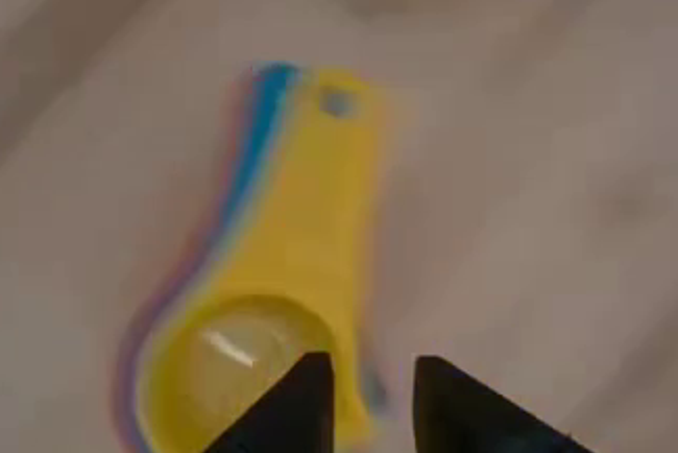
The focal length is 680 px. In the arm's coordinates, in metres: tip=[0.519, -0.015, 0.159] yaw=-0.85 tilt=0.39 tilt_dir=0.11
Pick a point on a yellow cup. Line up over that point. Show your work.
Yellow cup: at (257, 353)
Where the gripper would land: (258, 313)
Gap right in the picture ≈ -0.007 m
Gap up in the picture ≈ -0.008 m
Picture right, in the arm's axes = (cos(yaw), sin(yaw)) = (cos(-0.85), sin(-0.85)) = (0.660, -0.751)
Picture up, in the arm's axes = (-sin(yaw), cos(yaw)) = (0.751, 0.660)
Move = gap right × picture right + gap up × picture up = -0.007 × (0.660, -0.751) + (-0.008) × (0.751, 0.660) = (-0.011, 0.000) m
New position = tip + move = (0.519, -0.015) + (-0.011, 0.000) = (0.508, -0.015) m
Distance to move = √((-0.011)² + 0.000²) = 0.011 m
Lined up already (within 0.02 m)? 0.011 < 0.02, so yes
